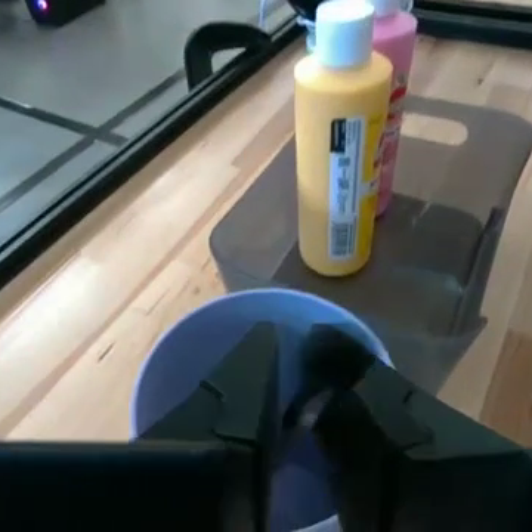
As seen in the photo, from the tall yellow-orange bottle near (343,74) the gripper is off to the left.
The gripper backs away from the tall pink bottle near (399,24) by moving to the left.
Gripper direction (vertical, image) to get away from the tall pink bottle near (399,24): down.
